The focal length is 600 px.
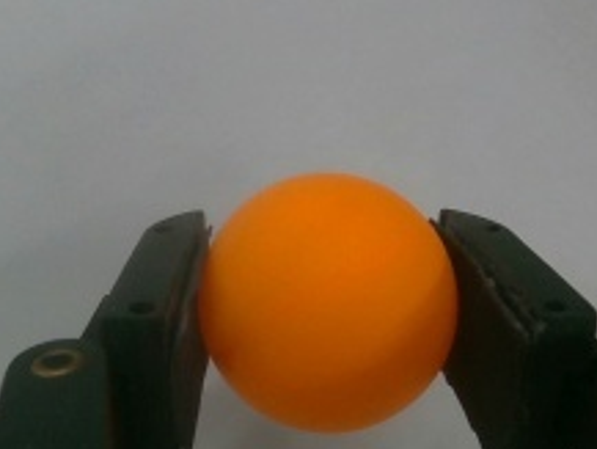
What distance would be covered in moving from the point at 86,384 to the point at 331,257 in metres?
0.031

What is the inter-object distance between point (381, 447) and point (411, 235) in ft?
0.275

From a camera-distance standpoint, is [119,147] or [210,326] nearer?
[210,326]

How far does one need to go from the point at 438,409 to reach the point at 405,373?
0.260ft

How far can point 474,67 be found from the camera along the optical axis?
218mm

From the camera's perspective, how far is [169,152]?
16.8cm

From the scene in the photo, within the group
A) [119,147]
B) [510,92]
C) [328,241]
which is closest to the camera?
[328,241]

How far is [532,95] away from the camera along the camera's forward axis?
0.715 feet

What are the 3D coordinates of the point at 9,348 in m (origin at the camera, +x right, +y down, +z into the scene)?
(-0.066, 0.028, 0.132)

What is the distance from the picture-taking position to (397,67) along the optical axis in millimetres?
208

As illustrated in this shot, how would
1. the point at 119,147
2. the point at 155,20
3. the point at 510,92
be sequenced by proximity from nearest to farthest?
the point at 119,147
the point at 155,20
the point at 510,92

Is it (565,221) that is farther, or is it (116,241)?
(565,221)

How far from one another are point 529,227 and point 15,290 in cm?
14.7

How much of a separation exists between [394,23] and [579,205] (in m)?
0.089

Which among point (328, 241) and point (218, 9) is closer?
point (328, 241)

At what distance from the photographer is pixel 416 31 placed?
220 mm

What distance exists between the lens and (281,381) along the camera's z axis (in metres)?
0.078

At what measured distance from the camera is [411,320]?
0.076m

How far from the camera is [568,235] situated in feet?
0.621

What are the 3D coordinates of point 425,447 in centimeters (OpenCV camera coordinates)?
(3.0, 5.3, 14.5)

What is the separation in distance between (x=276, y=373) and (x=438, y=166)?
12.8cm

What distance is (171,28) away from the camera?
0.626ft

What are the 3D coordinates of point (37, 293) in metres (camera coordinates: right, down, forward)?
(-0.063, 0.016, 0.139)
